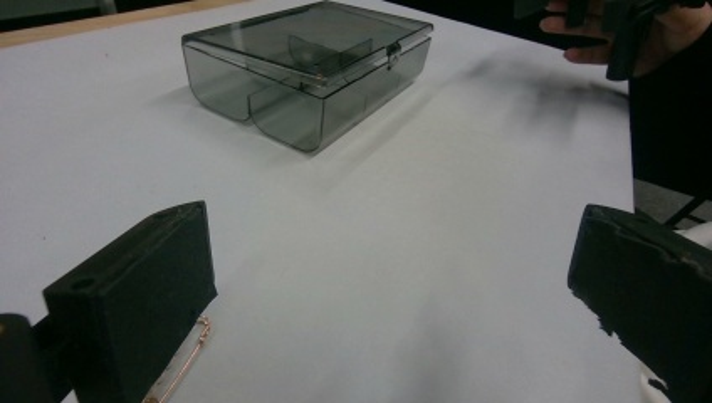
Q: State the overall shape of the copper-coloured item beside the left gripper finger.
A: Long and thin
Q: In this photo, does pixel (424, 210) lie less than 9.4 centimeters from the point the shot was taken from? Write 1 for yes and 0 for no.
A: 0
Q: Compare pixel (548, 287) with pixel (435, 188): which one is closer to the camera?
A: pixel (548, 287)
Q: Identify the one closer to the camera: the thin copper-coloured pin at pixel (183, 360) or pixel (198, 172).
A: the thin copper-coloured pin at pixel (183, 360)
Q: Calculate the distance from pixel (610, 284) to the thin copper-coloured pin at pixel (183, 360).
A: 14.4 centimeters
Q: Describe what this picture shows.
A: A smoky see-through plastic box and a thin copper-coloured pin lie on a white table, with two dark gripper fingers in the foreground and part of a hand at the top right.
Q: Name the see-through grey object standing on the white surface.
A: A lidded plastic box
